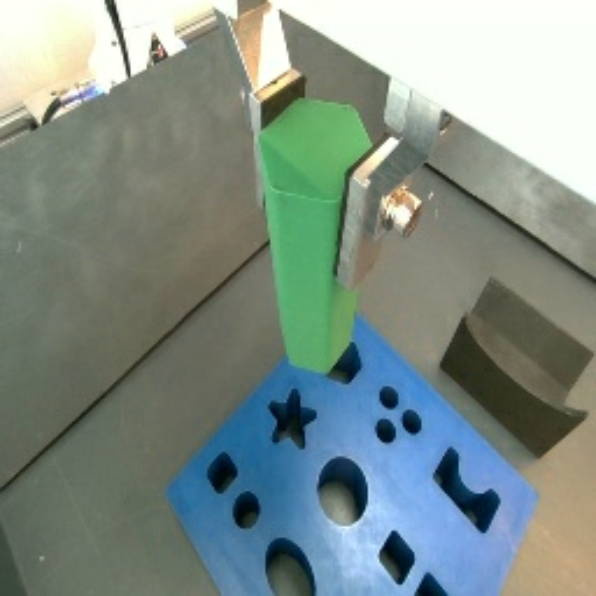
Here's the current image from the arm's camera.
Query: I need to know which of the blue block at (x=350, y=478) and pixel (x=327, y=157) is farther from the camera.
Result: The blue block at (x=350, y=478)
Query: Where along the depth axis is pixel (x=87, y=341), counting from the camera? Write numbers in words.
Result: Thirty-nine centimetres
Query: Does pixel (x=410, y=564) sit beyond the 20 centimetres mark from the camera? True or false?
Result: True
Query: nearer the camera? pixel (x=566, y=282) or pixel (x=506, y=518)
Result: Pixel (x=506, y=518)
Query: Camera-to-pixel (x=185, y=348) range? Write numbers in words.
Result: Forty-four centimetres
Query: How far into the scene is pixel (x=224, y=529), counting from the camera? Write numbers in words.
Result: Thirty centimetres
